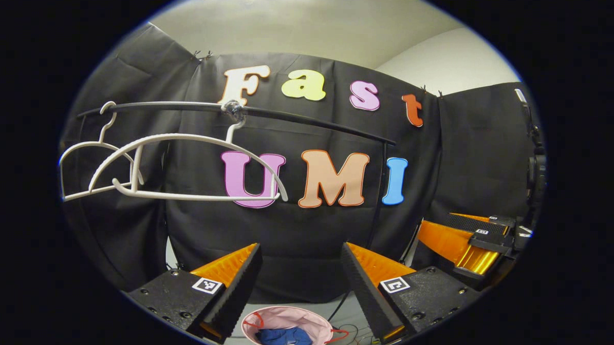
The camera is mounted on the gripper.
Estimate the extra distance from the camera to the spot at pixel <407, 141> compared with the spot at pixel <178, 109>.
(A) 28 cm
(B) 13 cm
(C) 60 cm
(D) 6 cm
(C)
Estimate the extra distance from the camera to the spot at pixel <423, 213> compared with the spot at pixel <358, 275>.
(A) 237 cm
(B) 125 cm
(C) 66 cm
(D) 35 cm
(C)
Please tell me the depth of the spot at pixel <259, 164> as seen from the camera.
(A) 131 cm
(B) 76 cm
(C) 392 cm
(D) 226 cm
(B)
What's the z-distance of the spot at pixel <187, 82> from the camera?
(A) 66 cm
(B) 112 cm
(A)
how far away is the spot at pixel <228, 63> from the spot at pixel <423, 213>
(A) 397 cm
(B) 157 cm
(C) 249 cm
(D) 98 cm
(B)
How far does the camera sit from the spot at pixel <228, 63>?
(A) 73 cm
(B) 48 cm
(A)
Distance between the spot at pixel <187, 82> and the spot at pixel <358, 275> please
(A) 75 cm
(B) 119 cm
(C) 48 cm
(B)
